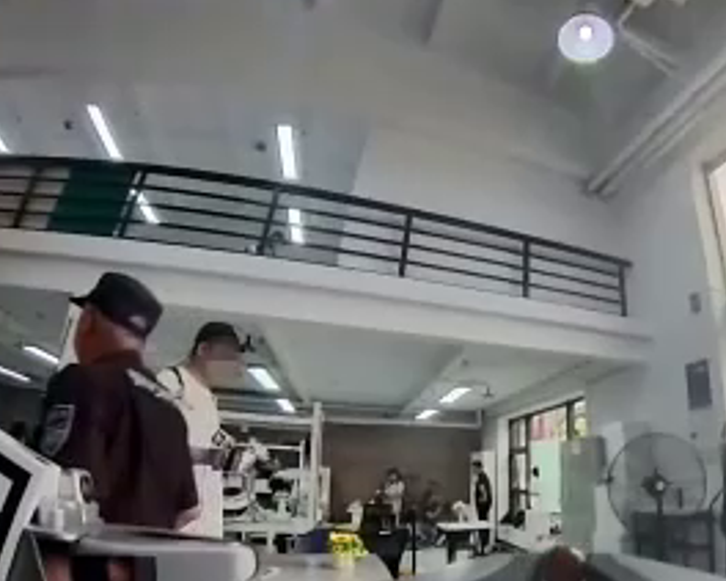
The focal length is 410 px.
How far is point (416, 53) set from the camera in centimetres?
522.1

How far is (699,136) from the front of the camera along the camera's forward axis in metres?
3.410

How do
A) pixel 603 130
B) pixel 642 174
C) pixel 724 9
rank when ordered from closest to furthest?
pixel 724 9 < pixel 642 174 < pixel 603 130

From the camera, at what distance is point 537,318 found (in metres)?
3.788

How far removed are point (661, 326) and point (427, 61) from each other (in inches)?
172.27

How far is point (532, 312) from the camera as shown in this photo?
3802 mm

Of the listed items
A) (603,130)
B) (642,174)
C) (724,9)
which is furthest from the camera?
(603,130)

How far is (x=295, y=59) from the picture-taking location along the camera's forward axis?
5138 millimetres

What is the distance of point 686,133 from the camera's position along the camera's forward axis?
3.479 metres

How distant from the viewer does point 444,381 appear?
5757mm

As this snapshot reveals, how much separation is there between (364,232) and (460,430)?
447.6 cm

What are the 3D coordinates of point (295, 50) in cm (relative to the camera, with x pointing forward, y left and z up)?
(516.2, 98.5, 285.6)

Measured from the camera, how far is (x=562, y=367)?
16.554ft

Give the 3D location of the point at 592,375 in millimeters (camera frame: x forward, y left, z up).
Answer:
(4742, -2912, -1094)

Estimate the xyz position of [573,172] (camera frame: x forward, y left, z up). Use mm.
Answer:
(4928, -2595, 1655)

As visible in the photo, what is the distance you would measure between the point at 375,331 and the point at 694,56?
14.909ft

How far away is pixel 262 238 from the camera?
4.171 meters

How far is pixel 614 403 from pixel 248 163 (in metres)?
6.632

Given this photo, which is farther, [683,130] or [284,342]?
[284,342]

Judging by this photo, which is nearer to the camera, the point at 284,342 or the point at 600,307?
the point at 600,307

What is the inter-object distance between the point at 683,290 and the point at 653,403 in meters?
1.303

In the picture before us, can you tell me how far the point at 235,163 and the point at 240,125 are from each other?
0.859 meters

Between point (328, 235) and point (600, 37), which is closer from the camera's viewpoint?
point (600, 37)
